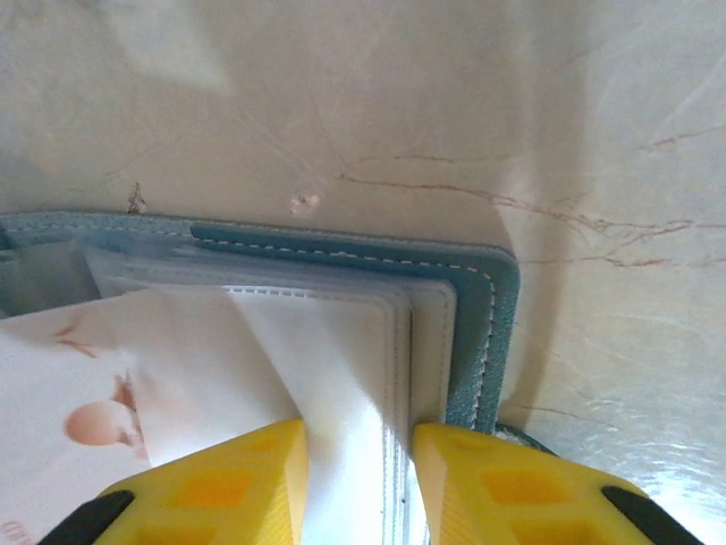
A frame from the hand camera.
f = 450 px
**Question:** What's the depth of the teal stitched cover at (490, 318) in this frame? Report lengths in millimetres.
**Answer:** Roughly 73 millimetres.

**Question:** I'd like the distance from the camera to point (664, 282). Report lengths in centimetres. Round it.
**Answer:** It's 7 centimetres away.

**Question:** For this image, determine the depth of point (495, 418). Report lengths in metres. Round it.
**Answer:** Roughly 0.09 metres.

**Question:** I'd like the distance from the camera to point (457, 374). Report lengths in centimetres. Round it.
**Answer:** Roughly 8 centimetres.

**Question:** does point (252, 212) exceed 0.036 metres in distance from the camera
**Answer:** Yes.

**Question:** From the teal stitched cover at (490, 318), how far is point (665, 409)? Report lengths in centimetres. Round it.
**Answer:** approx 4 centimetres

